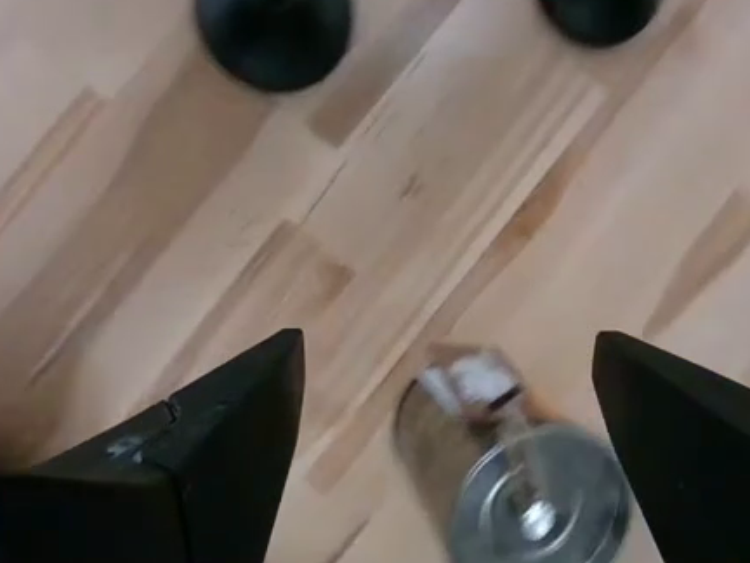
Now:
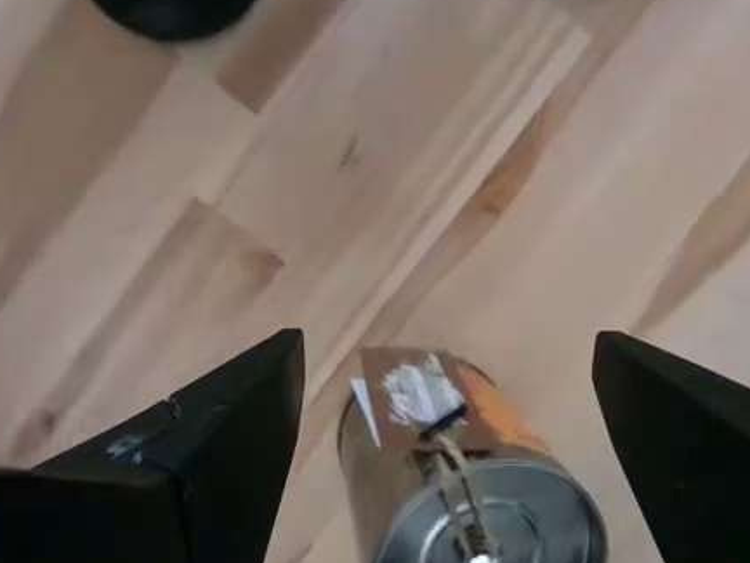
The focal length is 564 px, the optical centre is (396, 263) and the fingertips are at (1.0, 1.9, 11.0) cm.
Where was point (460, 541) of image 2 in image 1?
[514, 498]
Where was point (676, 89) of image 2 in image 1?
[673, 137]
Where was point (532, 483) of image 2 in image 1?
[572, 451]
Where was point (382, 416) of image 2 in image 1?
[459, 393]
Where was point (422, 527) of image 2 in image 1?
[485, 486]
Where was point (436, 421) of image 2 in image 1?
[495, 401]
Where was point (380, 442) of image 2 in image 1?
[461, 414]
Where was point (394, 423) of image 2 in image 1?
[468, 399]
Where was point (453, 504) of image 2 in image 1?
[513, 466]
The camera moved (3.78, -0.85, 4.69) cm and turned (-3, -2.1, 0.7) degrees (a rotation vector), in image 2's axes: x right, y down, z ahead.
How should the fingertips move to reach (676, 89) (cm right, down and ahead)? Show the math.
In image 1: (673, 137)
Lens distortion: small
Without the rotation = (673, 137) rotated by (3, 2.1, -0.7) degrees = (701, 99)
Parallax in x = 701 - 676 = 25 px
Pixels from centre = 701 - 396 = 305 px
Depth = (focal length × move right - pixels from centre × move ahead) / parallax = (564 × 3.78 - 305 × 4.69) / 25 = (2131.92 - 1430.45) / 25 = 701.47 / 25 = 28.1 cm
Right of the camera = (x - centre x) × depth / focal length = (676 - 396) × 28.1 / 564 = 14.0 cm
Down from the camera = (y - centre y) × depth / focal length = (89 - 263) × 28.1 / 564 = -8.7 cm
Offset = (right, down, depth) - fingertips = (14.0, -8.7, 28.1) - (1.0, 1.9, 11.0) = (13.0, -10.6, 17.1) cm
Between the fingers? no
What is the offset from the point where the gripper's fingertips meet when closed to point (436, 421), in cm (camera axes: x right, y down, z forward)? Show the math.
In image 1: (495, 401)
Lens distortion: small
Without the rotation = (495, 401) rotated by (3, 2.1, -0.7) degrees = (517, 370)
Parallax in x = 517 - 436 = 81 px
Pixels from centre = 517 - 396 = 121 px
Depth = (focal length × move right - pixels from centre × move ahead) / parallax = (564 × 3.78 - 121 × 4.69) / 81 = (2131.92 - 567.49) / 81 = 1564.43 / 81 = 19.3 cm
Right of the camera = (x - centre x) × depth / focal length = (436 - 396) × 19.3 / 564 = 1.4 cm
Down from the camera = (y - centre y) × depth / focal length = (421 - 263) × 19.3 / 564 = 5.4 cm
Offset = (right, down, depth) - fingertips = (1.4, 5.4, 19.3) - (1.0, 1.9, 11.0) = (0.4, 3.5, 8.3) cm
Between the fingers? no
